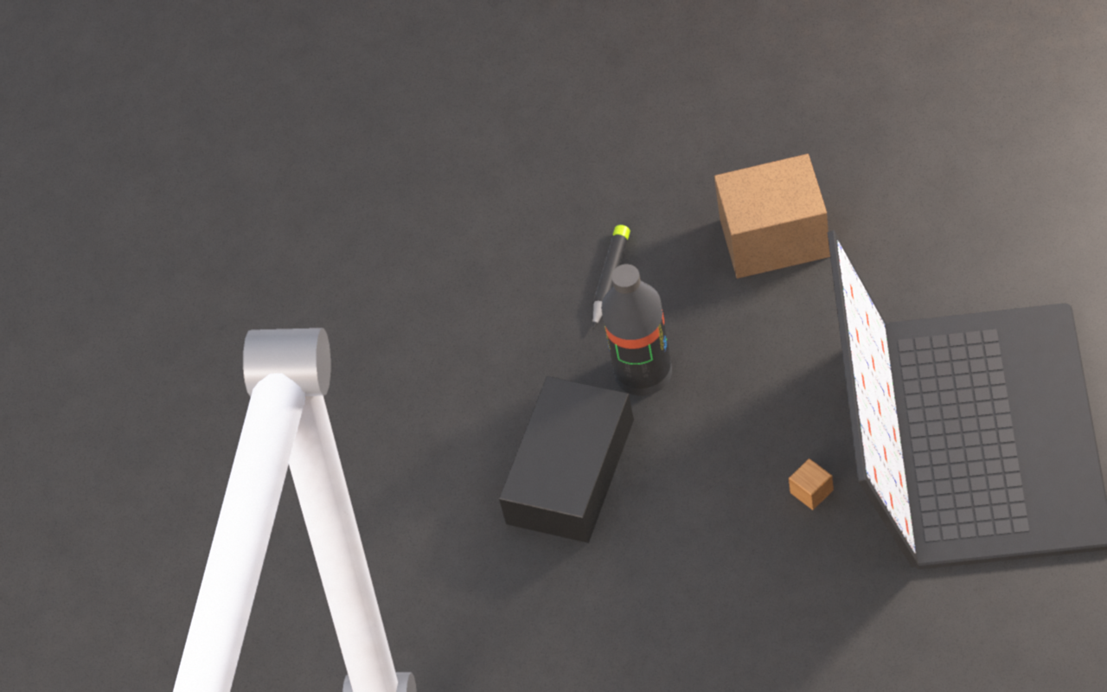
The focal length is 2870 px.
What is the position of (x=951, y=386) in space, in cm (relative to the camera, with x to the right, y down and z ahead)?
(44.2, 4.5, 318.8)

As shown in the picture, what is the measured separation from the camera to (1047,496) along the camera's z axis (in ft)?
10.159

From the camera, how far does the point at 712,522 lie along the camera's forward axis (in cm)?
314.6

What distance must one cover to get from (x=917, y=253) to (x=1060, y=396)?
25.9 centimetres

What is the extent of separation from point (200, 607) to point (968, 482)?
1.003m

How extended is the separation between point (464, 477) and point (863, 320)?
0.480 metres

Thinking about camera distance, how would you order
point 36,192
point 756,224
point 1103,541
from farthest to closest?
point 36,192
point 756,224
point 1103,541

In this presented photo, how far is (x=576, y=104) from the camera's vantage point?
11.474 ft

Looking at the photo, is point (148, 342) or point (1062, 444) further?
point (148, 342)

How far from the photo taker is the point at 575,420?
317.4cm

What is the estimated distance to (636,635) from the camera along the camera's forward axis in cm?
308.0

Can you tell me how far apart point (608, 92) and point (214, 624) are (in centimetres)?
123.8

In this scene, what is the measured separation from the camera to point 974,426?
10.353 ft

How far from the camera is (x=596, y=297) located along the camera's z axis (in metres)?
3.313

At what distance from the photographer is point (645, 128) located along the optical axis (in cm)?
346.3

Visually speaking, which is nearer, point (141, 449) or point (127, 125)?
point (141, 449)

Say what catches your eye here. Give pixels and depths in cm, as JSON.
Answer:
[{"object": "box", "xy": [566, 459], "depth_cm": 314.7}, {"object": "marker", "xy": [608, 268], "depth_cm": 333.2}]

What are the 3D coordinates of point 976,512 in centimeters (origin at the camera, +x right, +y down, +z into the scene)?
(45.6, 17.9, 309.5)
